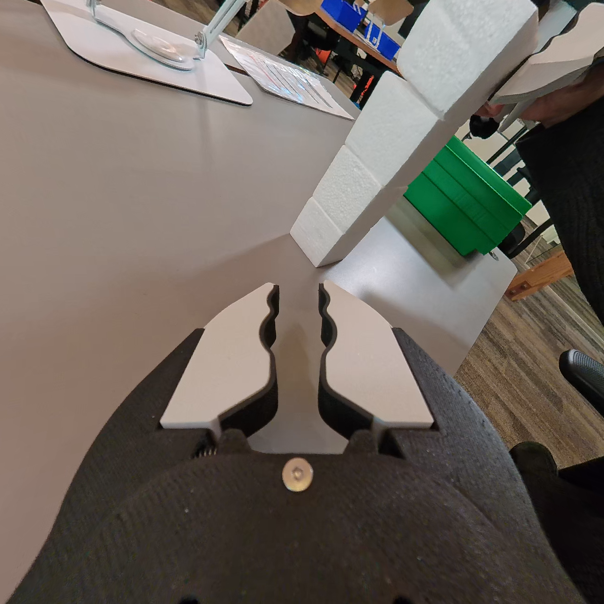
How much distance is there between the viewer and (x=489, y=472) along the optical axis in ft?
0.177

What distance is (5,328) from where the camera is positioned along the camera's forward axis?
0.400 ft

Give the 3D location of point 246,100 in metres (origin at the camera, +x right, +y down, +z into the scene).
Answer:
(-0.086, -0.310, 0.390)

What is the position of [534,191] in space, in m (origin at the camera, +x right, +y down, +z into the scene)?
(1.261, -0.598, 1.375)

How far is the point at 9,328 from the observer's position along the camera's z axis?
12.3cm

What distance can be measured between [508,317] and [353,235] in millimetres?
2718

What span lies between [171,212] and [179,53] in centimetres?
31.5

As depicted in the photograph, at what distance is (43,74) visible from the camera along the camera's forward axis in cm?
22.5

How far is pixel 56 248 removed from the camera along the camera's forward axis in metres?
0.152

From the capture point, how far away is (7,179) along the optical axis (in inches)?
6.33

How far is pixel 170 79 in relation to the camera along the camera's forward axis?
31.7 cm

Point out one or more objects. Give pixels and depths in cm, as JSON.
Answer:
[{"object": "top cube", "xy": [464, 49], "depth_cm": 13.4}, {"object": "laminated sheet", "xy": [284, 78], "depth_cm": 55.8}, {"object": "grey table", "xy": [131, 196], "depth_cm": 19.9}]

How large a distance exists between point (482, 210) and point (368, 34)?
8.607ft

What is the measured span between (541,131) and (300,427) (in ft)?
1.246

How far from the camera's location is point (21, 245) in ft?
0.473

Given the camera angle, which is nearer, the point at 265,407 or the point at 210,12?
the point at 265,407

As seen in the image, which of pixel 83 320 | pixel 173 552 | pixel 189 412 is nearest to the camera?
pixel 173 552

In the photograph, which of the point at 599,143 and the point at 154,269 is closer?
the point at 154,269
